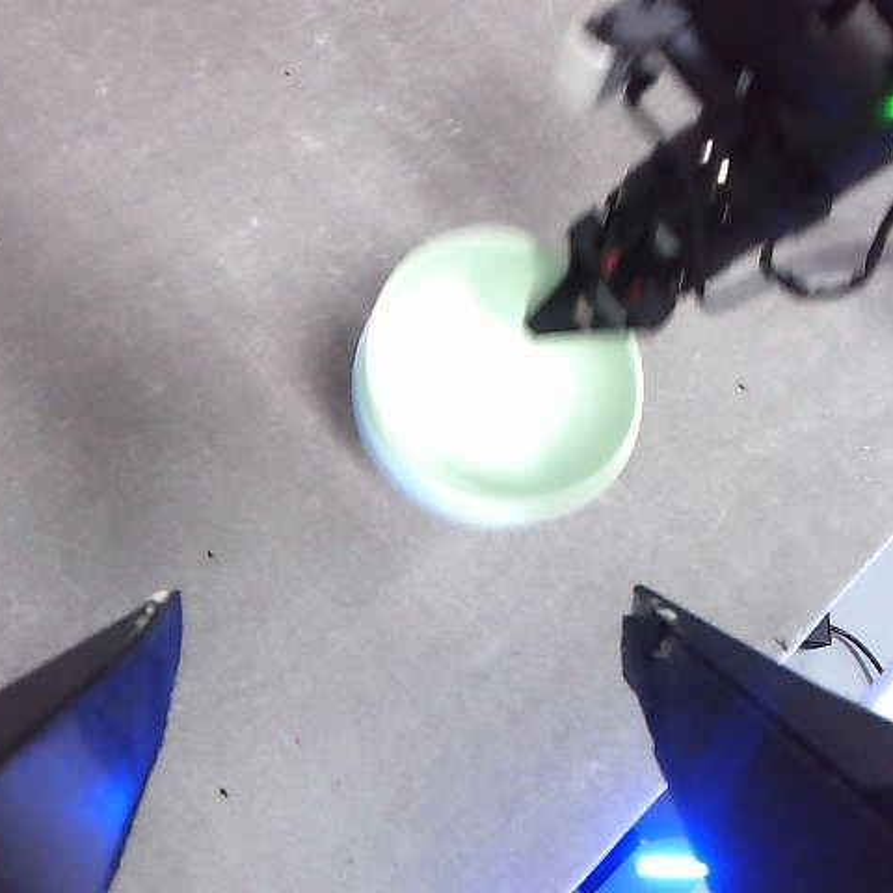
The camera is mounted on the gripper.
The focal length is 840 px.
Question: To get the blue light at pixel (657, 866) over to the pale green bowl at pixel (505, 426), would it have to move closer to the camera or farther from the camera?
(A) closer
(B) farther
Answer: (B)

Question: To be placed on the blue light at pixel (657, 866), does the pale green bowl at pixel (505, 426) have to go down or up in the frame?
(A) down
(B) up
Answer: (A)

Question: In this image, should the gripper shift left or right to narrow the gap between itself and the blue light at pixel (657, 866)?
(A) right
(B) left
Answer: (A)

Question: Left or right: which lateral move takes the gripper toward the pale green bowl at pixel (505, 426)?
(A) right
(B) left
Answer: (A)

